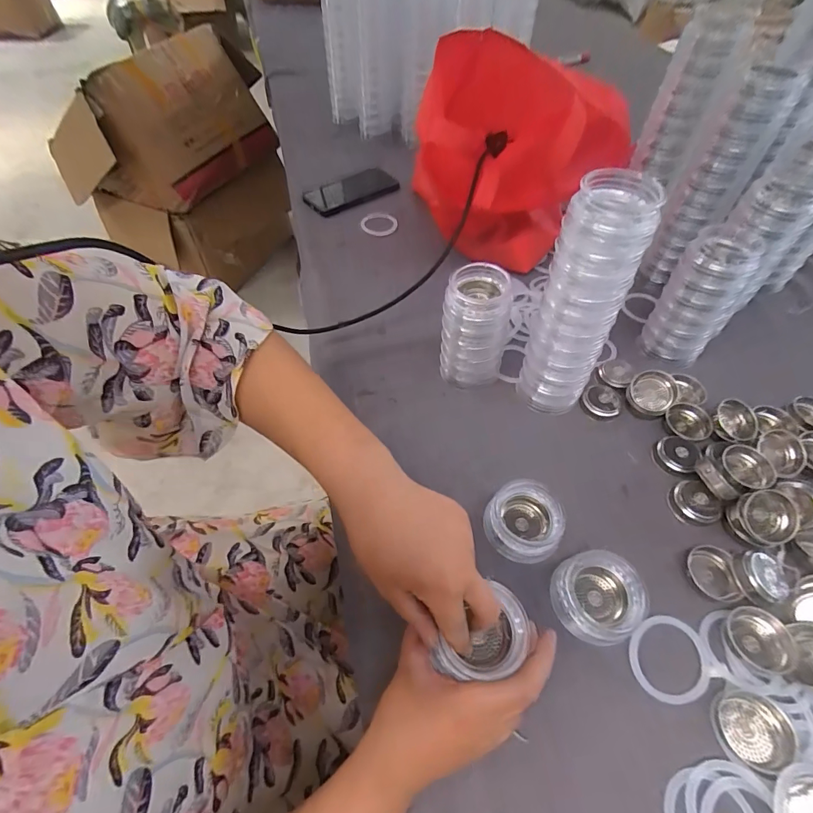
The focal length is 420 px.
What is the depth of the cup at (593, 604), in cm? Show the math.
Edges: (550, 596), (647, 596)
Physical size ≈ 7.9 cm
Size in pixels = 647 - 550 = 97 px
Depth = focal length * physical size / size in pixels = 420 * 7.9 / 97 = 34.2 cm
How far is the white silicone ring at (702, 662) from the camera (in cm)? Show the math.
Edges: (669, 616), (669, 705)
Physical size ≈ 6.7 cm
Size in pixels = 705 - 616 = 89 px
Depth = focal length * physical size / size in pixels = 420 * 6.7 / 89 = 31.6 cm
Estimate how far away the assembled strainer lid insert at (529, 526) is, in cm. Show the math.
Edges: (524, 479), (524, 563)
Physical size ≈ 7.5 cm
Size in pixels = 563 - 479 = 84 px
Depth = focal length * physical size / size in pixels = 420 * 7.5 / 84 = 37.5 cm
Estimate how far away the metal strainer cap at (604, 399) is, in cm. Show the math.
Edges: (580, 401), (622, 401)
Physical size ≈ 4.6 cm
Size in pixels = 622 - 580 = 42 px
Depth = focal length * physical size / size in pixels = 420 * 4.6 / 42 = 46.0 cm
